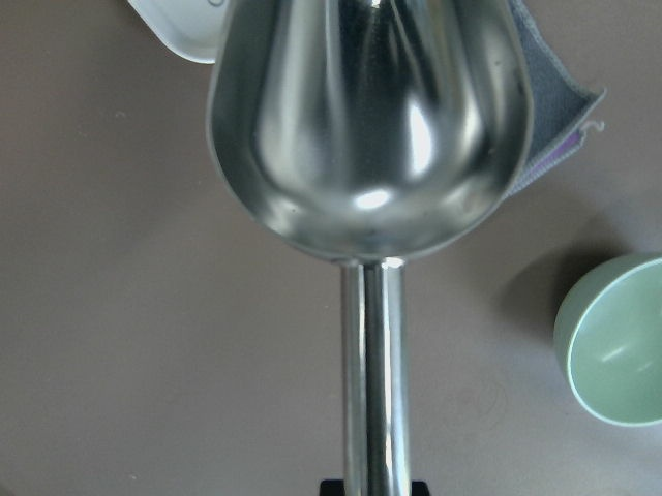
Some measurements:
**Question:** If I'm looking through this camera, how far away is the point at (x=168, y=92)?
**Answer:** The point at (x=168, y=92) sits about 304 millimeters away.

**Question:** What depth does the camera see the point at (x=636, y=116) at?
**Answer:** That's 336 millimeters.

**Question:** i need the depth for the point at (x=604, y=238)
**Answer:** Depth: 362 millimeters.

